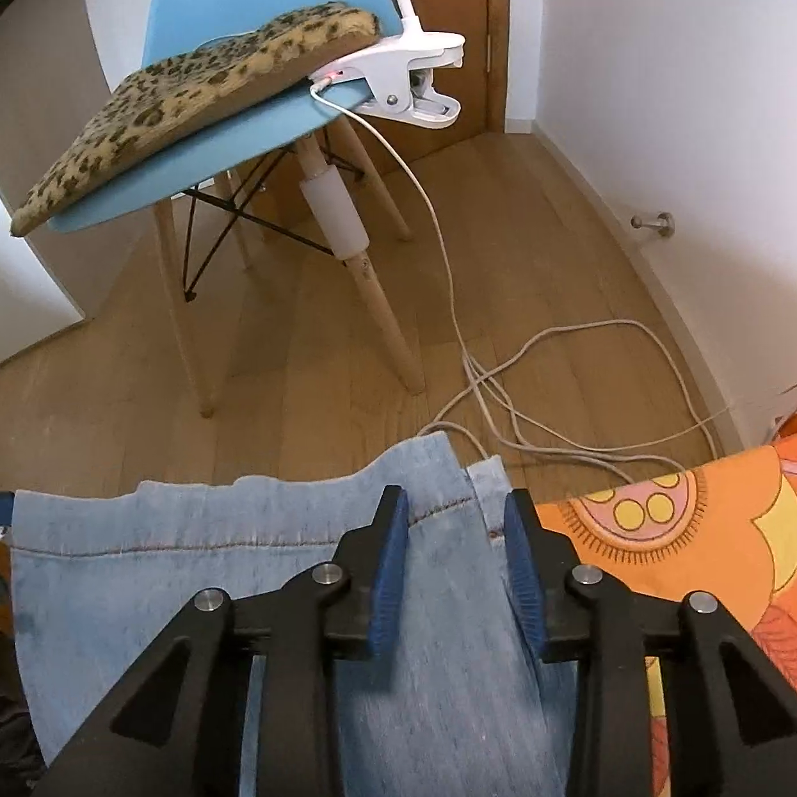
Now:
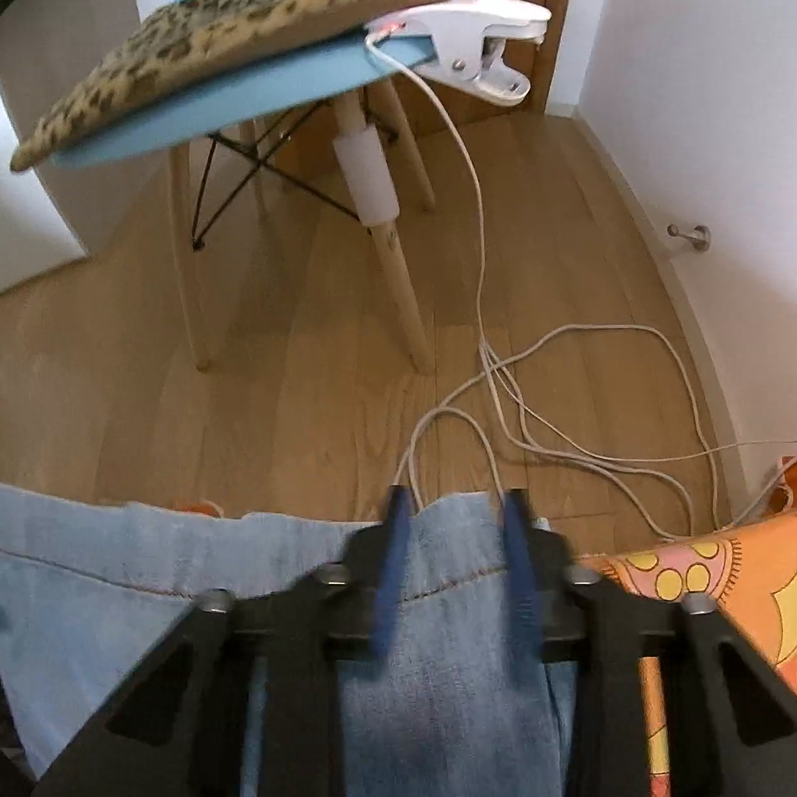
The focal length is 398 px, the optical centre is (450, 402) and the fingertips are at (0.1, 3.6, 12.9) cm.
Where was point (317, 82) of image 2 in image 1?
[275, 133]
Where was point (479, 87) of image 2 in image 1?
[413, 116]
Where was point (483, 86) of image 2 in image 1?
[417, 114]
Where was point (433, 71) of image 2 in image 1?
[372, 108]
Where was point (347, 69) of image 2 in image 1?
[299, 118]
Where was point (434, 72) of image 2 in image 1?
[374, 109]
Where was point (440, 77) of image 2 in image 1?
[379, 113]
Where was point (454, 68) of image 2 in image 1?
[389, 103]
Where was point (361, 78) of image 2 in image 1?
[312, 124]
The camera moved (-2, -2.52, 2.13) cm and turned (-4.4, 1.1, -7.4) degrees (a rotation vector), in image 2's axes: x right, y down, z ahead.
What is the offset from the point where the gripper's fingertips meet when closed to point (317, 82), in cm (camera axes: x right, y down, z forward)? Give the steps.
Match in image 1: (275, 133)
Lens distortion: too large to triangulate
Estimated depth ≈ 16.5 cm
Right of the camera ≈ -7.8 cm
Down from the camera ≈ -18.6 cm
From the fingertips = (right, down, depth) - fingertips = (-7.8, -18.6, 16.5) - (0.1, 3.6, 12.9) = (-7.9, -22.2, 3.6) cm
Between the fingers? no
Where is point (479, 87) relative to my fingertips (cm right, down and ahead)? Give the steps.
Match in image 1: (413, 116)
Lens distortion: too large to triangulate
Estimated depth ≈ 17.9 cm
Right of the camera ≈ 1.7 cm
Down from the camera ≈ -18.6 cm
From the fingertips = (right, down, depth) - fingertips = (1.7, -18.6, 17.9) - (0.1, 3.6, 12.9) = (1.6, -22.2, 5.0) cm
Between the fingers? no
